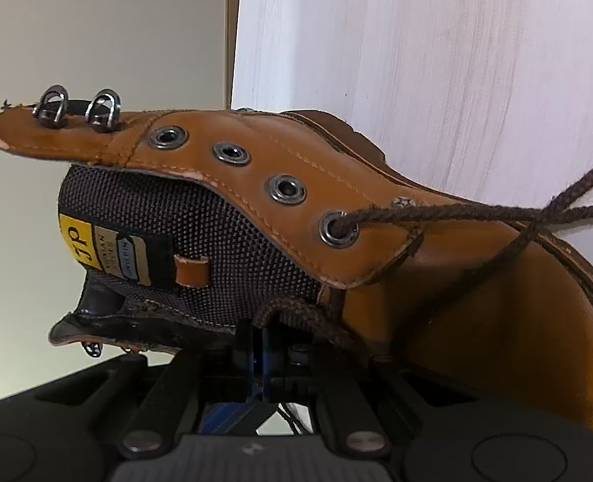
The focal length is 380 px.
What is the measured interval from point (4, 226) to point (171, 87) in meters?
0.916

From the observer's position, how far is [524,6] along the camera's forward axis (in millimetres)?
118

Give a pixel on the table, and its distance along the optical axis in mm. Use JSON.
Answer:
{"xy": [456, 52], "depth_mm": 157}

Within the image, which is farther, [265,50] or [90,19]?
[90,19]

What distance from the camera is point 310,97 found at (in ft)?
0.850

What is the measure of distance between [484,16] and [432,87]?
5.0 cm

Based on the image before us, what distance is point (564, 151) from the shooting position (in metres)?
0.125

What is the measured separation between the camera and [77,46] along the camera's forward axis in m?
1.108

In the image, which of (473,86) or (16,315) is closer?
(473,86)

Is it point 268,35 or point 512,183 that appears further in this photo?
point 268,35

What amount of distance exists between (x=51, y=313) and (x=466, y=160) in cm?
179.9

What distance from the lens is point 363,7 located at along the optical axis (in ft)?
0.642

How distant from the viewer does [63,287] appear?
143.3 centimetres

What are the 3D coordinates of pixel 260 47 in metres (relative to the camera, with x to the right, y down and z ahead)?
(-0.028, -0.170, 0.295)

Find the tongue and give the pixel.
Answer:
(182,235)

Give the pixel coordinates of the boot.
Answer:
(481, 306)

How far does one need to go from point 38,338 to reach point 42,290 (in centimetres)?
27.9

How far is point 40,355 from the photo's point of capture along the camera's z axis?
4.834ft

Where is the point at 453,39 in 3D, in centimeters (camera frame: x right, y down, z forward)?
(8.1, -10.0, 15.5)

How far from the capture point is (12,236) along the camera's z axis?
121.6 centimetres
